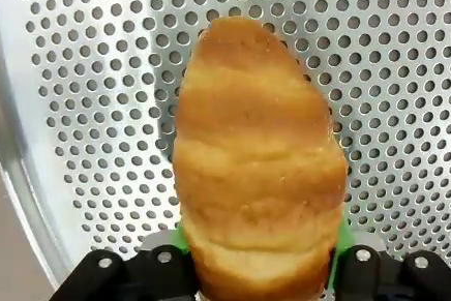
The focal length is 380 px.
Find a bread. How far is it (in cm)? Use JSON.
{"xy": [260, 163], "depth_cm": 9.5}
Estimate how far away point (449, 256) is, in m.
0.179
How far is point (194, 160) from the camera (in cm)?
9.9
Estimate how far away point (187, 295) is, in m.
0.083
